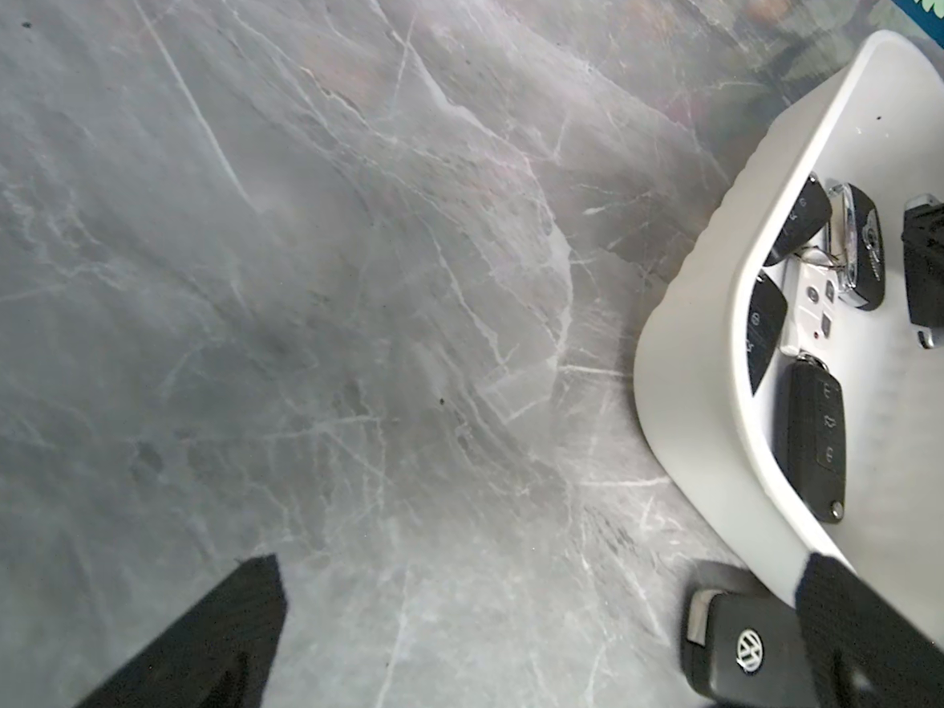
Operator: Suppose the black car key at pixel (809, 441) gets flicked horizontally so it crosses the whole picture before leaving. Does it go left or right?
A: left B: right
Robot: A
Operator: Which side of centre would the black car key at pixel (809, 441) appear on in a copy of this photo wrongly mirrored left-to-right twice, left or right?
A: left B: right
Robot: B
